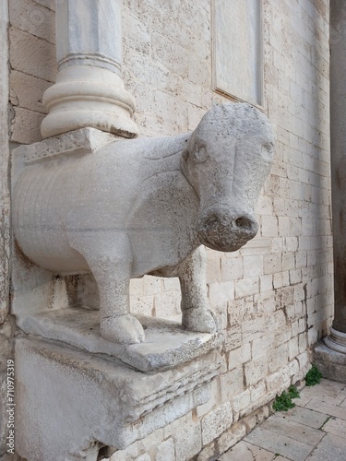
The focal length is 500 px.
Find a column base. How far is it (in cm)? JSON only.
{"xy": [89, 102], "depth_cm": 195.2}
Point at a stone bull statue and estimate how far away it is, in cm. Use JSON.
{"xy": [149, 212], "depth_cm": 170.1}
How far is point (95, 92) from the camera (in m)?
1.936
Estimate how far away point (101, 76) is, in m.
1.980
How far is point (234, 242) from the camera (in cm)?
150.1
